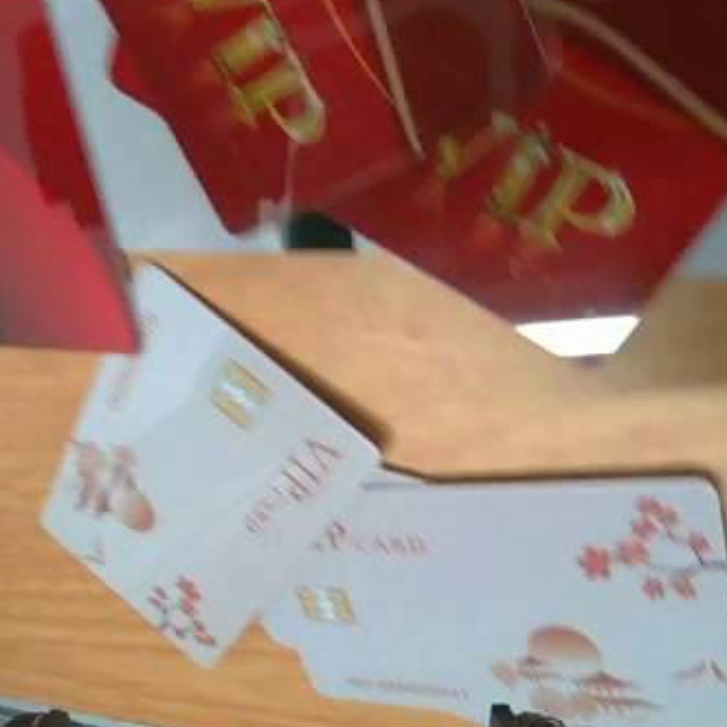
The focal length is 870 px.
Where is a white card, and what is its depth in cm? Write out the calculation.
Position in the image: (205, 471)
Edges: (91, 392), (298, 562)
Apparent size = √((298 − 91)² + (562 − 392)²) = 268 px
Actual size ≈ 5.4 cm
Distance from the camera = focal length × actual size ÷ apparent size = 870 × 5.4 ÷ 268 = 17.5 cm
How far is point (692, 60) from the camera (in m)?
0.10
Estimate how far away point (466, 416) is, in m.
0.14
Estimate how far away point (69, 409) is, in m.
0.18
